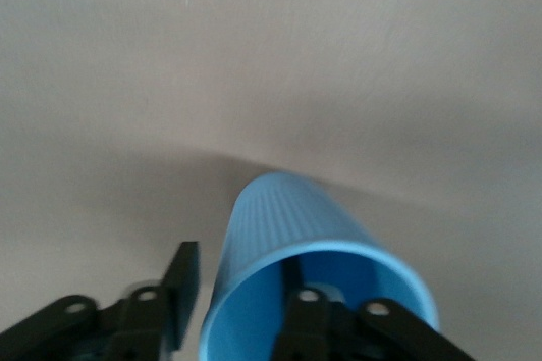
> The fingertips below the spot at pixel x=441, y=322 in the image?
no
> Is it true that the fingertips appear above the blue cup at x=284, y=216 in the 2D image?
no
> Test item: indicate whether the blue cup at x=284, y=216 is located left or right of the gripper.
right
